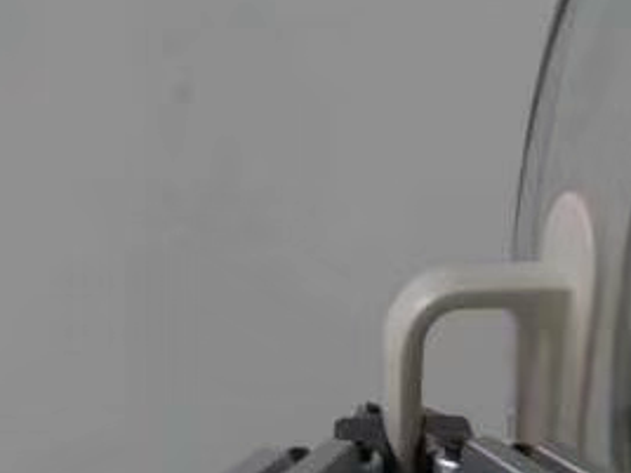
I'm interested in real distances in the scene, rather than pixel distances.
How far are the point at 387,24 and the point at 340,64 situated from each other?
4.0cm

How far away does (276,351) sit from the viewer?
1.660 feet

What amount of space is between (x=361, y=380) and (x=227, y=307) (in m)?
0.099

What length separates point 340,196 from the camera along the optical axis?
50.2cm

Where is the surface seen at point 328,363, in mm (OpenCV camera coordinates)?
(9, 83, 505)

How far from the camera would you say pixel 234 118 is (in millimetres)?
504

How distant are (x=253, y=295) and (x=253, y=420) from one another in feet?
0.268

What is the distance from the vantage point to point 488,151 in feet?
1.627

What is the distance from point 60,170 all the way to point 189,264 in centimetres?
10.3

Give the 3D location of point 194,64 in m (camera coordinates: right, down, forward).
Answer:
(-0.077, -0.110, 0.504)

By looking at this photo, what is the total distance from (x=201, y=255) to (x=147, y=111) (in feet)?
0.324

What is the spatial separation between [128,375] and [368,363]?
15.7 centimetres

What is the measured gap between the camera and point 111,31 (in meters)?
0.505

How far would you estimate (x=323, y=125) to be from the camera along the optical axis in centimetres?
50.1

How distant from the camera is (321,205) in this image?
0.502m

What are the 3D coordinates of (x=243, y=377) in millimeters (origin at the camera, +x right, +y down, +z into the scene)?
(-46, 92, 508)

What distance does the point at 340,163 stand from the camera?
501 millimetres

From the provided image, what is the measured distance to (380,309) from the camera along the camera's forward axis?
503 millimetres
